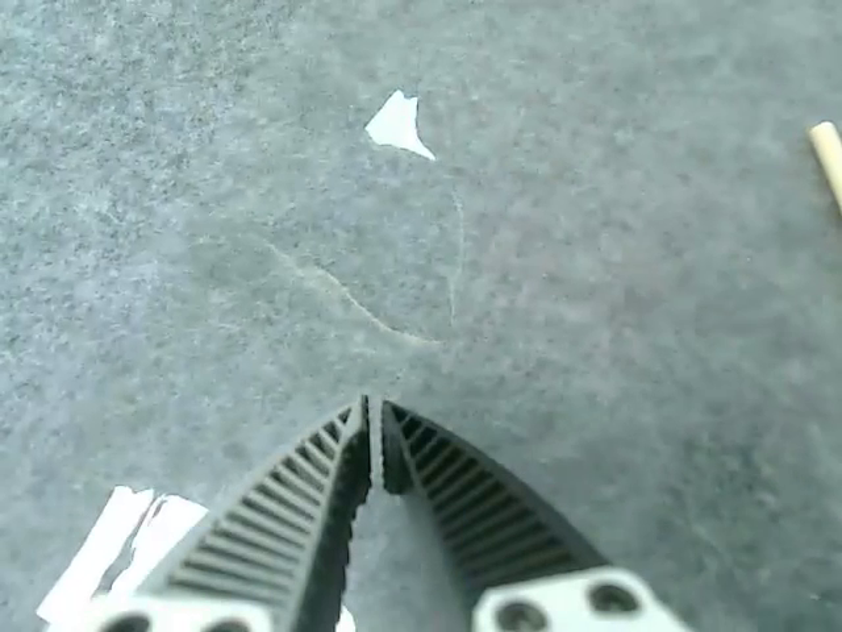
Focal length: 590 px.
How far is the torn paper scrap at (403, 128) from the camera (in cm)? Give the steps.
Real size ≈ 1.5 cm
Opposite edges: (398, 148), (413, 97)
Size in the image = √((413 - 398)² + (148 - 97)²) = 53 px
Distance from the camera = focal length × real size / size in the image = 590 × 1.5 / 53 = 16.7 cm
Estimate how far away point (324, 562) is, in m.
0.091
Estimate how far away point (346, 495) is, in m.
0.108
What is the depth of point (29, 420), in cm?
14.8
